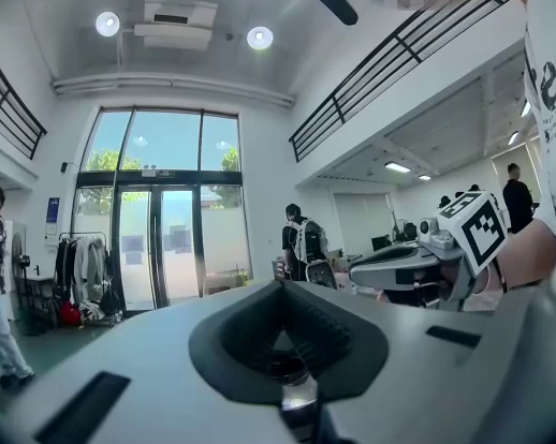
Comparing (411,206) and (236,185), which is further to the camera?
(411,206)

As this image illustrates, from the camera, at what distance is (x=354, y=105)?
248.7 cm

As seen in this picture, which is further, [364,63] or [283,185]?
[283,185]

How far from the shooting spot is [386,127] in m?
2.015

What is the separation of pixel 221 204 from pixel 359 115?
341.8cm

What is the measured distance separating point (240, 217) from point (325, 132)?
2832 millimetres

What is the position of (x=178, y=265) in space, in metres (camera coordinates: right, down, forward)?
(-2.025, 0.924, 3.030)

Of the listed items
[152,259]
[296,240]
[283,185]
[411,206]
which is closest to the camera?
[296,240]

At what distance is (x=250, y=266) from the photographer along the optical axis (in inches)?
143.72

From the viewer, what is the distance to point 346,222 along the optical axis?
16.337 ft

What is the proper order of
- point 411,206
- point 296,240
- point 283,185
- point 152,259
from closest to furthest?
point 296,240
point 152,259
point 283,185
point 411,206

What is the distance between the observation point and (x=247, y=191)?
3.797 m

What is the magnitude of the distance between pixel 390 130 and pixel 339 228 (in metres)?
3.229

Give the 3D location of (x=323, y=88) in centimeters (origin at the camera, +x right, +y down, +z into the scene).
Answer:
(113.0, -329.8, 314.6)

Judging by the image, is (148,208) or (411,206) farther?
(411,206)

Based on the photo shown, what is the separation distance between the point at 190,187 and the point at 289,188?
2466 millimetres

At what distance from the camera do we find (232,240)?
3.617 m

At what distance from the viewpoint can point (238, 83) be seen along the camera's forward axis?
11.863ft

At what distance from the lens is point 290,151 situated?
14.679 ft

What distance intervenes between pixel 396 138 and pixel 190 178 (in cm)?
469.6

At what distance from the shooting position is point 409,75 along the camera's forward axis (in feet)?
4.585

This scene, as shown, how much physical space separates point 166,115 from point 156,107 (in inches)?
16.63

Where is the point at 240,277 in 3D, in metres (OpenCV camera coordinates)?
(-0.741, 1.118, 3.180)
